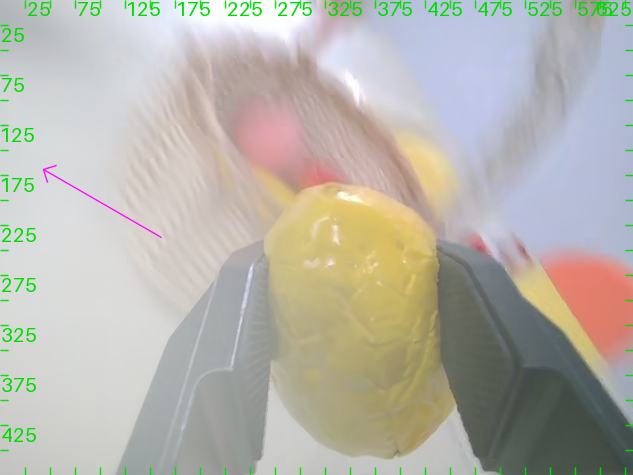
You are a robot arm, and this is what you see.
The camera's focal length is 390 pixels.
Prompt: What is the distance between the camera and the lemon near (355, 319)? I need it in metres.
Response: 0.074 m

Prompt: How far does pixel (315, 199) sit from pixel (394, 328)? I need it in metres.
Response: 0.032 m

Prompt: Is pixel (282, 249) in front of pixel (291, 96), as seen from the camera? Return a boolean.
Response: True

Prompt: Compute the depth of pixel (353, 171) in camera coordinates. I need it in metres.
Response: 0.337 m

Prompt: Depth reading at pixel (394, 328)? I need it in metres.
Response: 0.075 m

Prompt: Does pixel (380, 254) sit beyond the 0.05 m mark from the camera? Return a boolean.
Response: True

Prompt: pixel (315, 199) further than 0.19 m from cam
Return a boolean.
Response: False

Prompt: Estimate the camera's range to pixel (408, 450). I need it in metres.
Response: 0.087 m

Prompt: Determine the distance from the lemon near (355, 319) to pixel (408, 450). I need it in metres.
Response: 0.038 m

